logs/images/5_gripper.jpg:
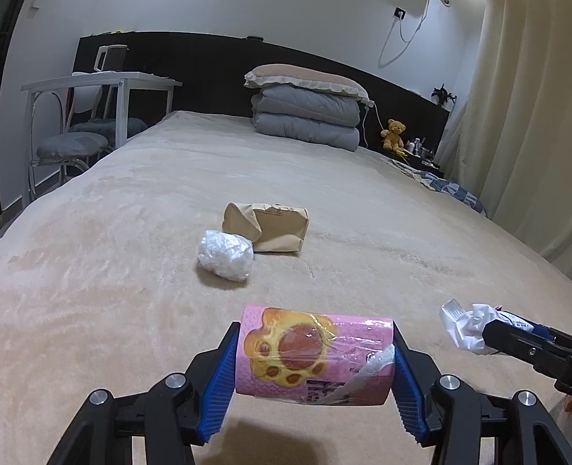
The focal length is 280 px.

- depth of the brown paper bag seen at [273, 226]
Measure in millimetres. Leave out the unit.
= 321
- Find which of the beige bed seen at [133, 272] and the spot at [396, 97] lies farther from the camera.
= spot at [396, 97]
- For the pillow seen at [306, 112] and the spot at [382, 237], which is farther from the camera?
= pillow seen at [306, 112]
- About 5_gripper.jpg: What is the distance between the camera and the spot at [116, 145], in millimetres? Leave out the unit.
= 867
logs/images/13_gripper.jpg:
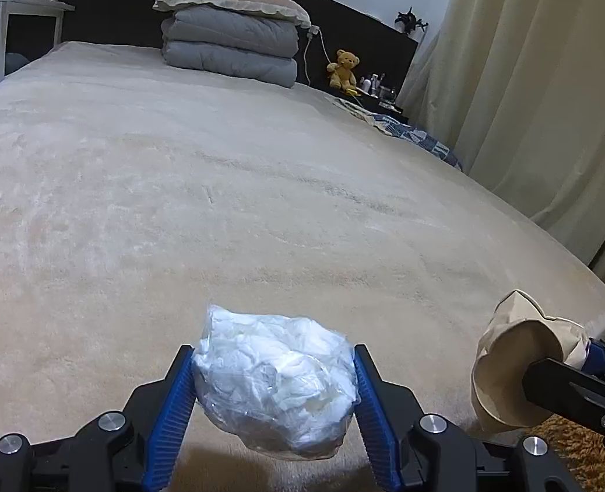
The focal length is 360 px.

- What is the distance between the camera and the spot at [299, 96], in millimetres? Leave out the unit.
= 1346
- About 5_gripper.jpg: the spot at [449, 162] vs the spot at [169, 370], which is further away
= spot at [449, 162]
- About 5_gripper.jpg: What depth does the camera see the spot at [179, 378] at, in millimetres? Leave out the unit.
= 74
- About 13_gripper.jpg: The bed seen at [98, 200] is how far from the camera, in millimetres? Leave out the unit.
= 268
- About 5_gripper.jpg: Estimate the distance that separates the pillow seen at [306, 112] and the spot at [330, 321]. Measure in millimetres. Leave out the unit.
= 1484
